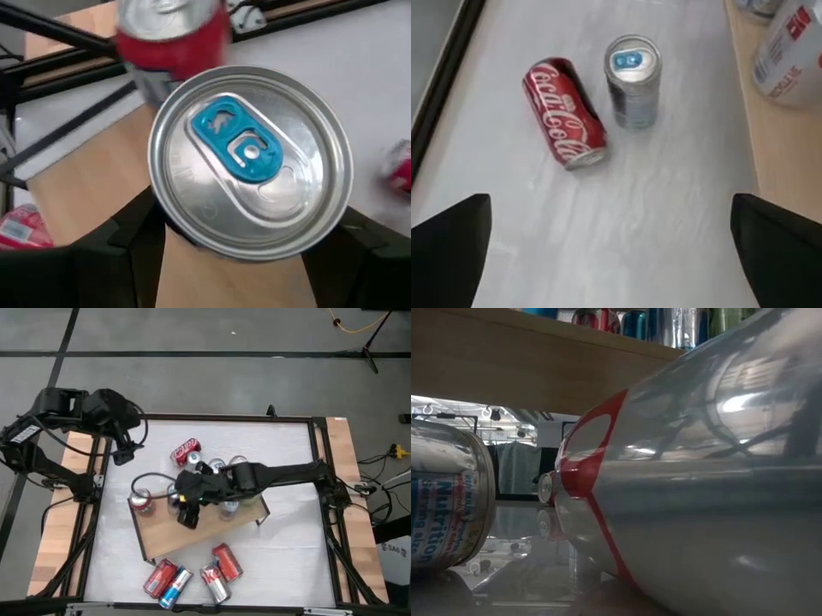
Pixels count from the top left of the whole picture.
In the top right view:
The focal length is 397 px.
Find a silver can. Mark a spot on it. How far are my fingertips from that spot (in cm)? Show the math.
Where the fingertips would meet: pixel (607, 210), depth ≈ 11.0 cm
Silver can: pixel (631, 82), depth ≈ 35.3 cm
Forward = object depth - fingertip depth = 35.3 - 11.0 = 24.3 cm
Right of the fingertips ≈ 4.4 cm
Down from the fingertips ≈ -7.1 cm
Straight-line distance = sqrt(forward^2 + right^2 + down^2) = sqrt(24.3^2 + 4.4^2 + (-7.1)^2) = 25.7 cm
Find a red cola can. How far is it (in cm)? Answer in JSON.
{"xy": [568, 114], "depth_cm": 42.6}
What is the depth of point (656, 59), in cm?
35.5
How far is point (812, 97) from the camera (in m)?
0.279
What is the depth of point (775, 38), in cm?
25.5
